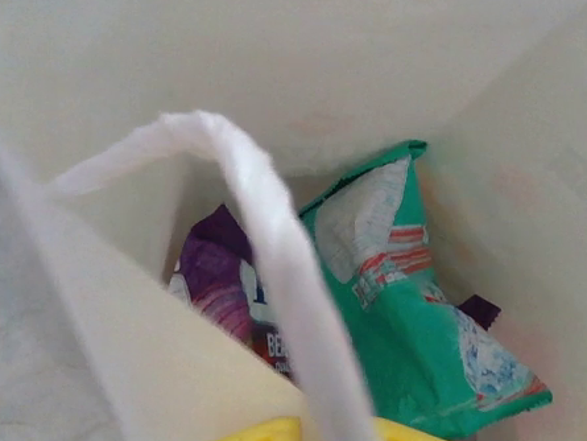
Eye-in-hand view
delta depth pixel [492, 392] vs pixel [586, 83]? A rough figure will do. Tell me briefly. Pixel [492, 392] is farther by 0.03 m.
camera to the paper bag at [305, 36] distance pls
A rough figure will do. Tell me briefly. About 0.18 m from the camera.
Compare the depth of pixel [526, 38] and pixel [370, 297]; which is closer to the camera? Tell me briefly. The closer one is pixel [526, 38].
